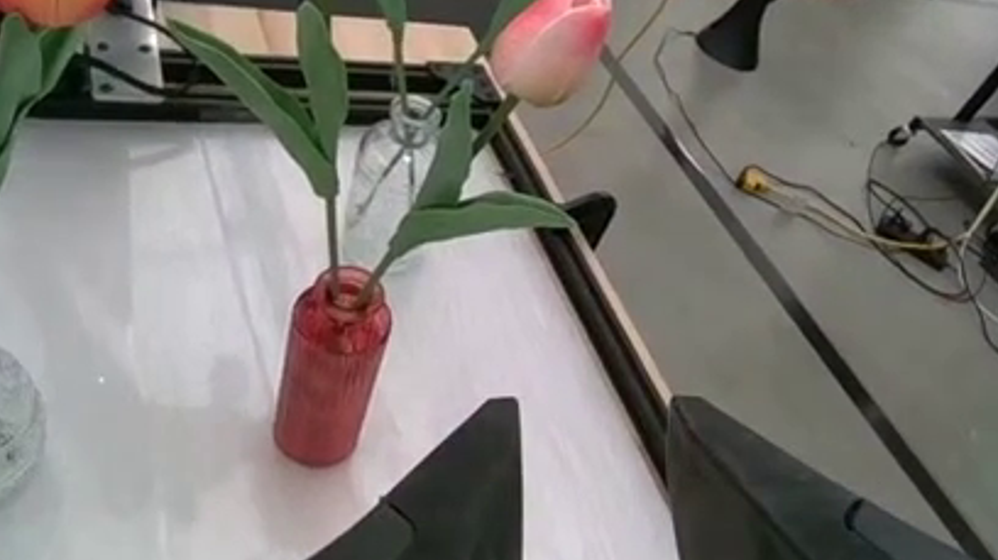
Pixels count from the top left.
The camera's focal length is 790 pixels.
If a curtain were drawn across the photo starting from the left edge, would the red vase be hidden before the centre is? yes
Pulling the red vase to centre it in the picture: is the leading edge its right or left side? right
